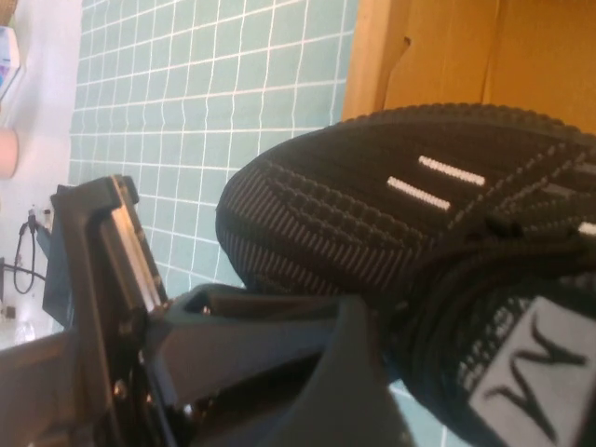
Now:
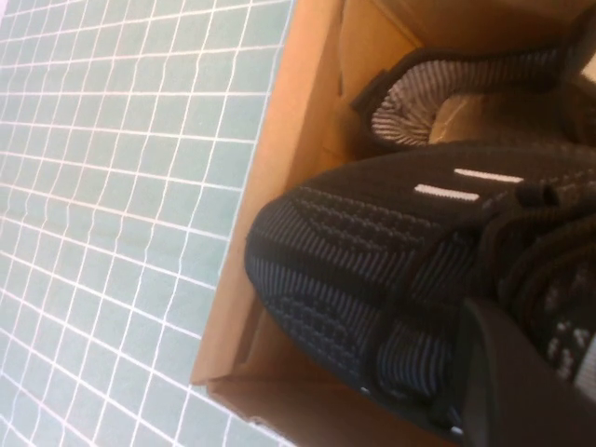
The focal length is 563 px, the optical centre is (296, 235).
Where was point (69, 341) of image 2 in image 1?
[206, 213]
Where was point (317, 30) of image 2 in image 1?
out of view
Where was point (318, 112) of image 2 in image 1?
out of view
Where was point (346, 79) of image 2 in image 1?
out of view
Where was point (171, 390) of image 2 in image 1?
hidden
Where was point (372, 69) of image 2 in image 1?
out of view
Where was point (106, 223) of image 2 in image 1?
[219, 106]
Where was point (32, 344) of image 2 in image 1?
[173, 226]
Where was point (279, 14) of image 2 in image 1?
out of view
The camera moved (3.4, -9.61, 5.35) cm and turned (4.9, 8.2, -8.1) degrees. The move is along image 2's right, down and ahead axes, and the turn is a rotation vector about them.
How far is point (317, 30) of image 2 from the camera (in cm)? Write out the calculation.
Same point in image 1: out of view, so can't triangulate
Estimated depth ~ 25.8 cm
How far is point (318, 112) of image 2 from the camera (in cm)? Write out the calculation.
Same point in image 1: out of view, so can't triangulate
Estimated depth ~ 26.1 cm
